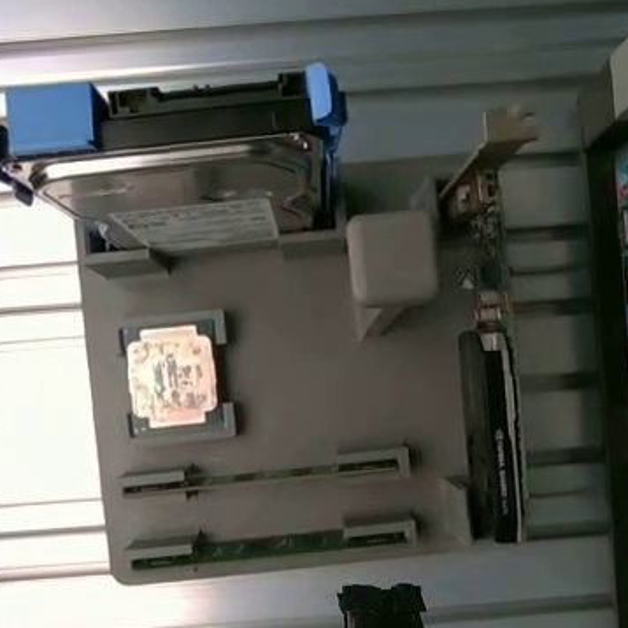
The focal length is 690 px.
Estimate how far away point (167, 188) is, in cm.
23.8
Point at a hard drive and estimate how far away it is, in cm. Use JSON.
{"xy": [195, 169], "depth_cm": 22.4}
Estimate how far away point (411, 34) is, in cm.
36.7
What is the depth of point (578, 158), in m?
0.37
